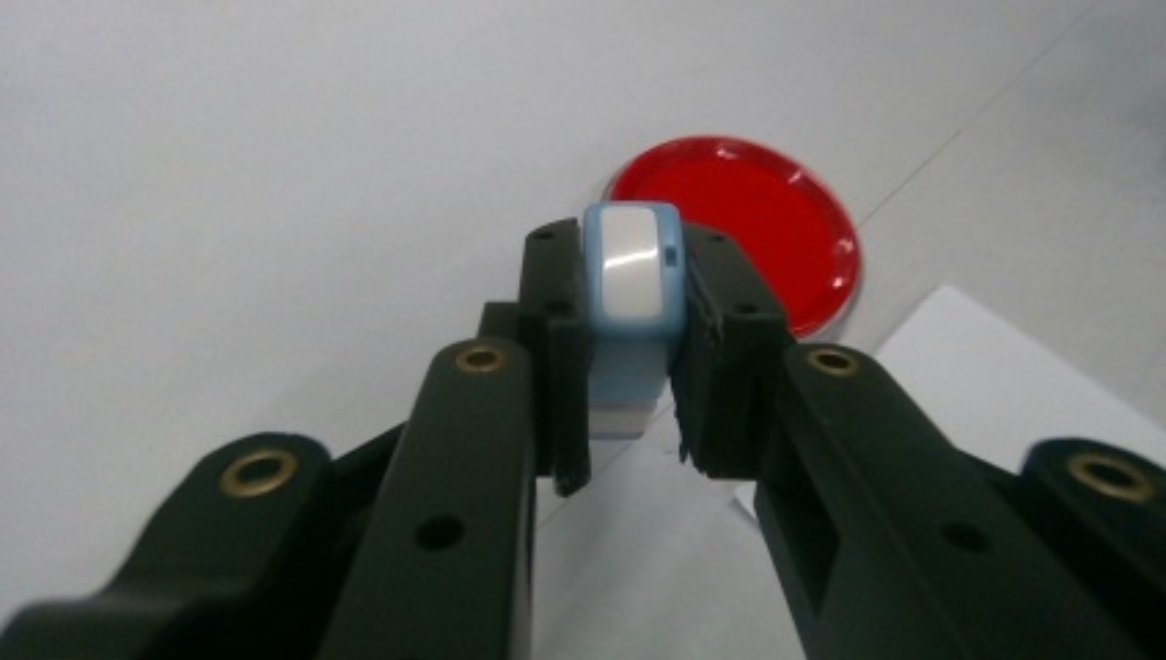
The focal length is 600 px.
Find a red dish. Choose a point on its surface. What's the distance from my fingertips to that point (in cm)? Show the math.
Where the fingertips would meet: at (609, 304), depth ≈ 10.8 cm
Red dish: at (743, 191), depth ≈ 18.5 cm
Forward = object depth - fingertip depth = 18.5 - 10.8 = 7.7 cm
Right of the fingertips ≈ 4.5 cm
Down from the fingertips ≈ -3.8 cm
Distance = √(forward² + right² + down²) = √(7.7² + 4.5² + (-3.8)²) = 9.7 cm
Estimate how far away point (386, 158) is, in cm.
19.2
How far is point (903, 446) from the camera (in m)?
0.063
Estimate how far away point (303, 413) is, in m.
0.148
